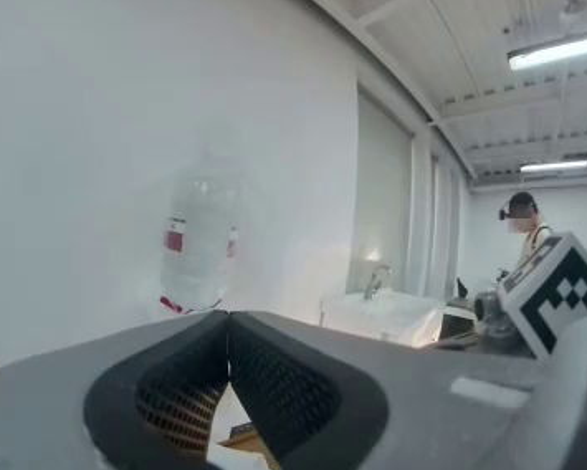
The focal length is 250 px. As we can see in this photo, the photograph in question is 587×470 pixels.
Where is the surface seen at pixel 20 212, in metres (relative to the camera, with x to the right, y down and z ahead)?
(-0.851, -0.031, 0.498)

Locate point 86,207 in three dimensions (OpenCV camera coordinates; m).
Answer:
(-0.688, -0.070, 0.655)

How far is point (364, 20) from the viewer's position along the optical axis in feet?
4.858

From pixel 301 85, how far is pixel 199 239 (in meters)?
1.144

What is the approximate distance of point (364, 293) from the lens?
1.970 meters

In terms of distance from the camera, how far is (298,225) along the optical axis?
136.9 cm

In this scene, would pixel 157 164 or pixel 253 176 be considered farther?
pixel 253 176

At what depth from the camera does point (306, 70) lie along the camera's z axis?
1.368m

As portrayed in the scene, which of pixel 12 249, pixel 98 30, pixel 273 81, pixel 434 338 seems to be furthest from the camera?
pixel 434 338

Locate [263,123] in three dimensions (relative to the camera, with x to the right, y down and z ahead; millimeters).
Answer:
(-131, -550, 1153)

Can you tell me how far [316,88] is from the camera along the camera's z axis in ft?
4.714

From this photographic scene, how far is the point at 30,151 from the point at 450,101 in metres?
4.023

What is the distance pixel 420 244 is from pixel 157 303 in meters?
3.020

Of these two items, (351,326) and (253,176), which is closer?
(253,176)

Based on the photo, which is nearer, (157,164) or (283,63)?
(157,164)

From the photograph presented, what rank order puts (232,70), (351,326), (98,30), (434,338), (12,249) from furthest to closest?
(434,338), (351,326), (232,70), (98,30), (12,249)

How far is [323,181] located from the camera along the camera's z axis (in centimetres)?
150.3

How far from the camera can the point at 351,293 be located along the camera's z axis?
6.402 feet

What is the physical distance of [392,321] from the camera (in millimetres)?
1431

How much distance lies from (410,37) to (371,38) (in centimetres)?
50.2

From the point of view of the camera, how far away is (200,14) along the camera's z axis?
2.772 ft

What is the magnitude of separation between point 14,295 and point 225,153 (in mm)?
992

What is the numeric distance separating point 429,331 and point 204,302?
1.598 m
